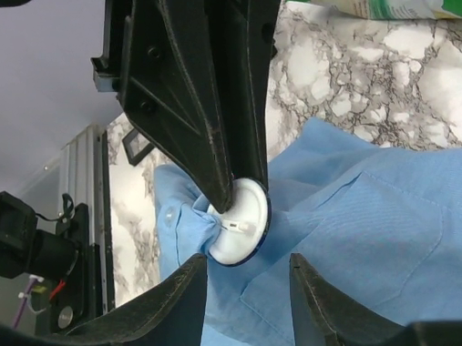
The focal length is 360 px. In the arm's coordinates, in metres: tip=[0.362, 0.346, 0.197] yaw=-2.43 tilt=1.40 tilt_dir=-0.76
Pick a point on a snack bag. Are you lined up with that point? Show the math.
Snack bag: at (392, 10)
Spot straight below the gripper: (363, 333)
Gap right in the picture ≈ 0.088 m
Gap up in the picture ≈ 0.321 m
Picture right, in the arm's axes = (cos(yaw), sin(yaw)) = (cos(-2.43), sin(-2.43)) = (-0.757, -0.653)
Picture up, in the arm's axes = (-sin(yaw), cos(yaw)) = (0.653, -0.757)
Move = gap right × picture right + gap up × picture up = 0.088 × (-0.757, -0.653) + 0.321 × (0.653, -0.757) = (0.143, -0.300) m
New position = tip + move = (0.362, 0.346) + (0.143, -0.300) = (0.505, 0.046) m
Distance to move = √(0.143² + (-0.300)²) = 0.332 m
Lined up (within 0.02 m)? 0.332 ≥ 0.02, so no
